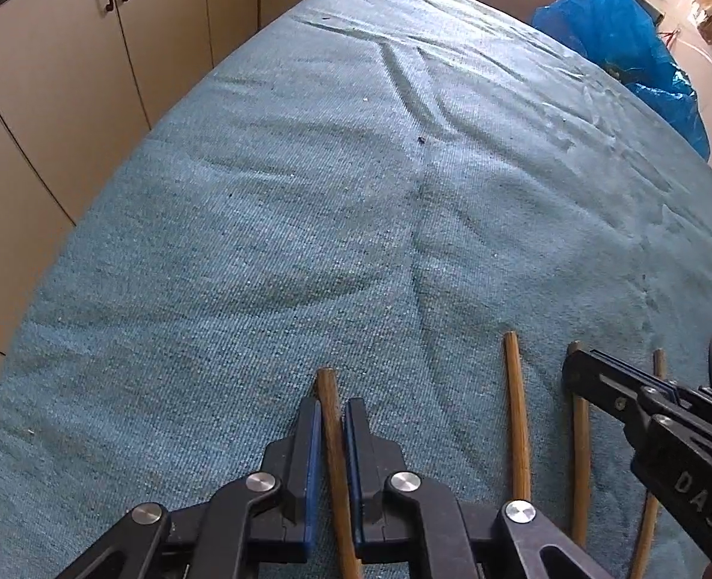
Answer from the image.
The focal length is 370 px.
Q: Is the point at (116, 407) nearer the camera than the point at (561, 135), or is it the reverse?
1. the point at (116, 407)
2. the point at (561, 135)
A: 1
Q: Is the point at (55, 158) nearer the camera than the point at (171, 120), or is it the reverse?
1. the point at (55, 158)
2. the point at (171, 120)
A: 2
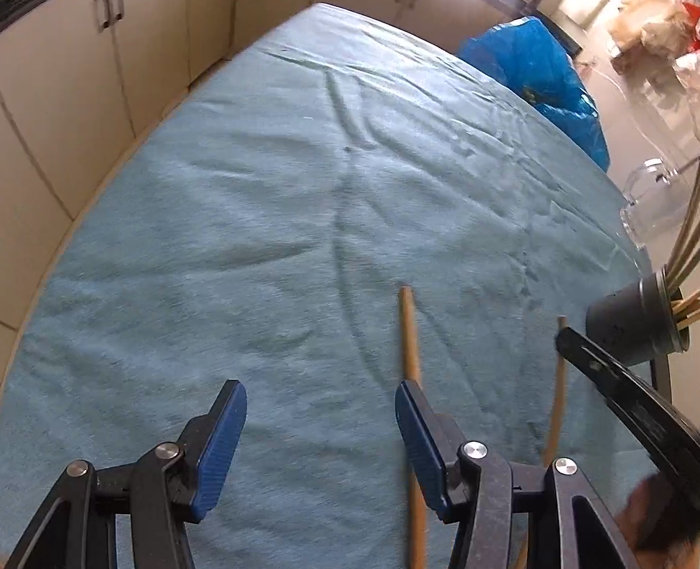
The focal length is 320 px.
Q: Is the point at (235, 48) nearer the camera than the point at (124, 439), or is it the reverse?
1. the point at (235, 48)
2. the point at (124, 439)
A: 2
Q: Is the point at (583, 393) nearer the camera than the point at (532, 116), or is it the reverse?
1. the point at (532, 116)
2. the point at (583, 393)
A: 2
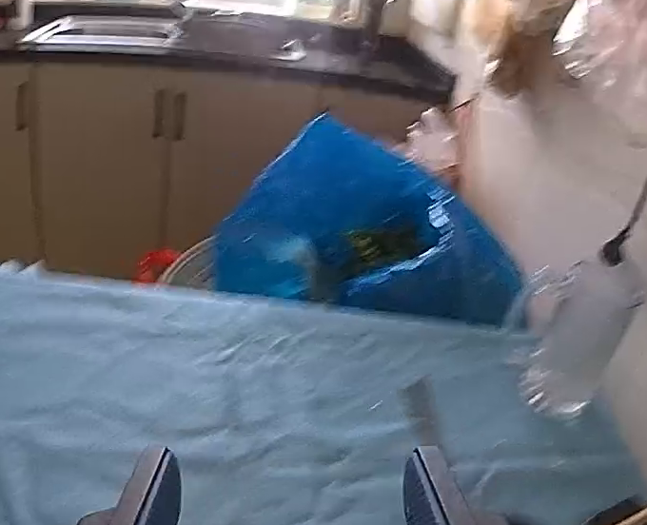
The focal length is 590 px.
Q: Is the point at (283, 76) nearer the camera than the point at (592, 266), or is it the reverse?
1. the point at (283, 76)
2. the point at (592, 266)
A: 2
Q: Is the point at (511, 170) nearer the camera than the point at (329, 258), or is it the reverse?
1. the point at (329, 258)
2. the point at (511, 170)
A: 1
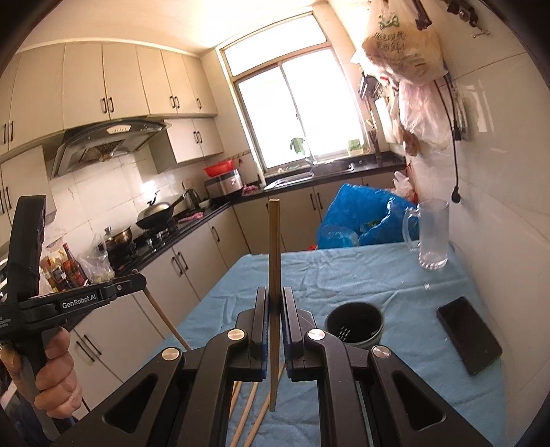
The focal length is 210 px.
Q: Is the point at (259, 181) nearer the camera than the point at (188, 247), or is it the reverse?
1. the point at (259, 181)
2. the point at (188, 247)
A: 2
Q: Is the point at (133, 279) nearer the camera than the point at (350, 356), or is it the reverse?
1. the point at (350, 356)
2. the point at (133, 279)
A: 1
